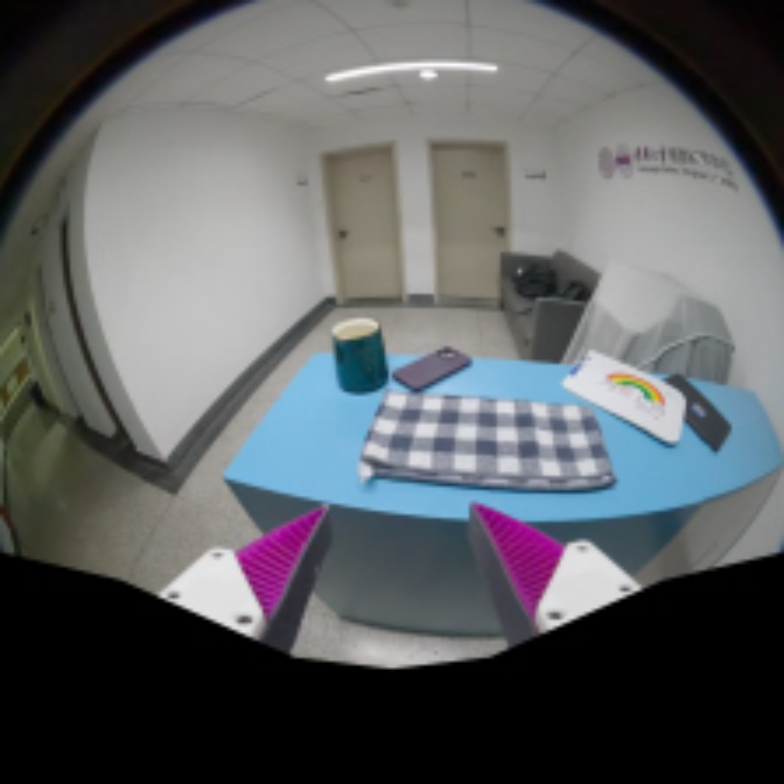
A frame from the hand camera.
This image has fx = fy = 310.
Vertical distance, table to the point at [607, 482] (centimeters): 1.5
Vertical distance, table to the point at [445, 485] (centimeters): 0.0
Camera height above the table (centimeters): 32.7
